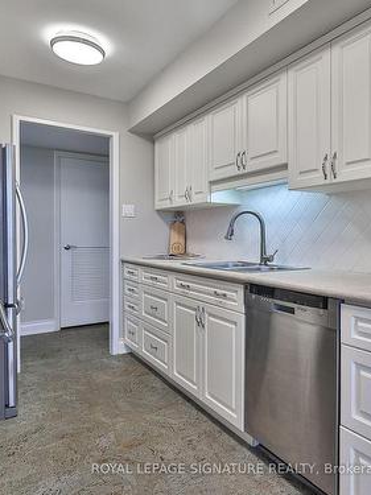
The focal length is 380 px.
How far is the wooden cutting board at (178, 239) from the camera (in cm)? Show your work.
Opposite edges: (177, 220), (177, 255)
Actual span ≈ 35.2 cm
Apparent span = 255 - 220 = 35 px
Distance = focal length · actual span / apparent span = 380 · 35.2 / 35 = 382.2 cm
